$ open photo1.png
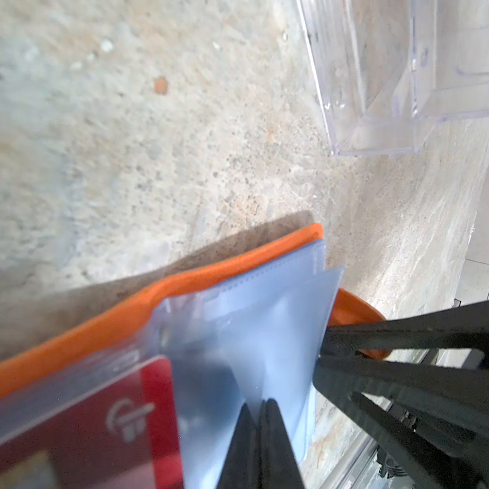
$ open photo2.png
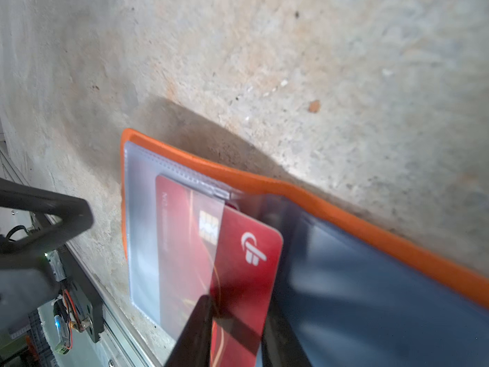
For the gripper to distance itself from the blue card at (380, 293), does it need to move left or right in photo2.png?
left

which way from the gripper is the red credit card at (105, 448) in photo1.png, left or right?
left

